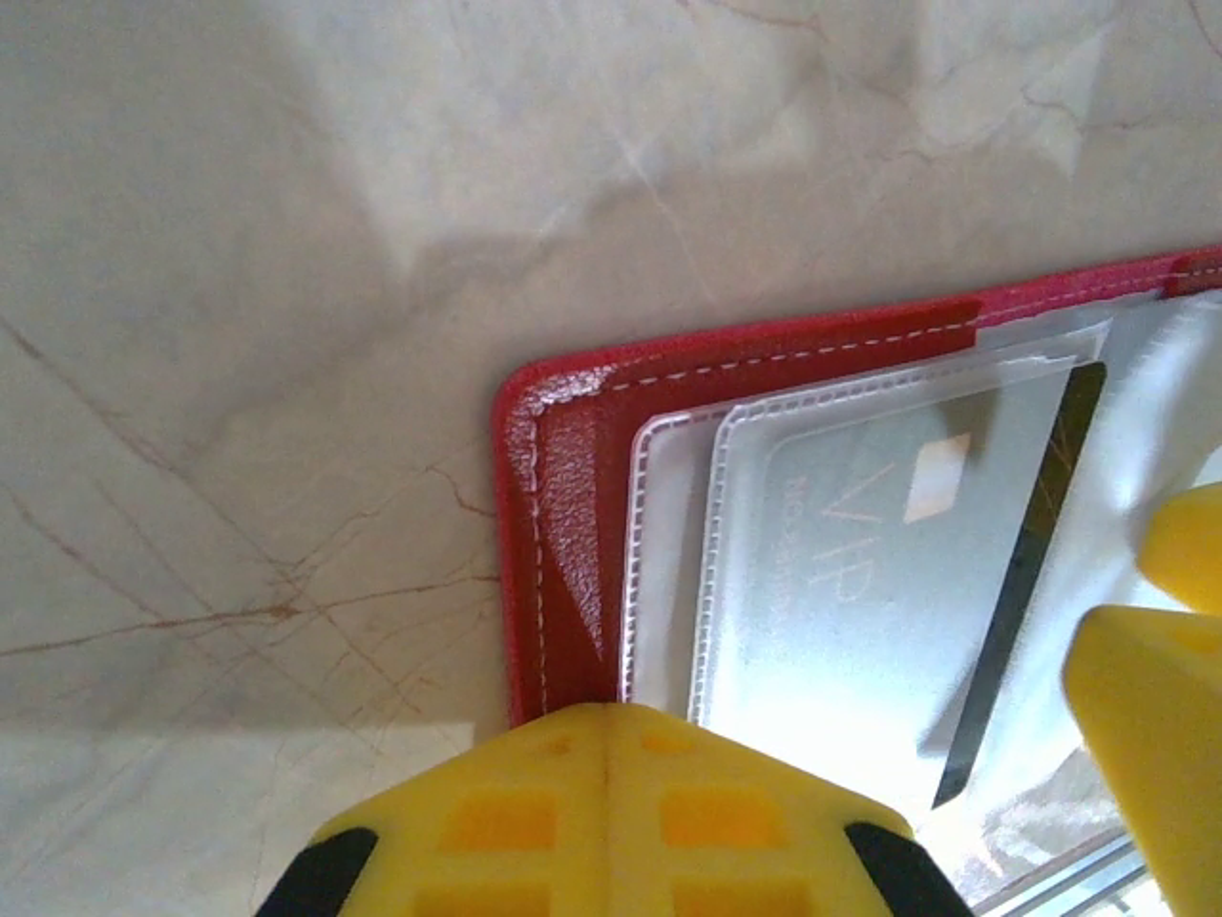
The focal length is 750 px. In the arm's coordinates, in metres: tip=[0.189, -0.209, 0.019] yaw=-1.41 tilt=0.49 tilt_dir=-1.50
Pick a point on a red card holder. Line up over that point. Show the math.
Red card holder: at (569, 415)
Going straight down, the gripper lands at: (593, 726)
Error right in the picture ~ -0.003 m
Error up in the picture ~ 0.044 m
Picture right, in the arm's axes = (cos(yaw), sin(yaw)) = (cos(-1.41), sin(-1.41)) = (0.160, -0.987)
Picture up, in the arm's axes = (-sin(yaw), cos(yaw)) = (0.987, 0.160)
Move = error right * picture right + error up * picture up = -0.003 * (0.160, -0.987) + 0.044 * (0.987, 0.160) = (0.043, 0.010) m
Goal = tip + move = (0.189, -0.209) + (0.043, 0.010) = (0.232, -0.199) m
Length of the move = sqrt(0.043**2 + 0.010**2) = 0.044 m
Lined up before the move (within 0.02 m)? 0.044 >= 0.02, so no
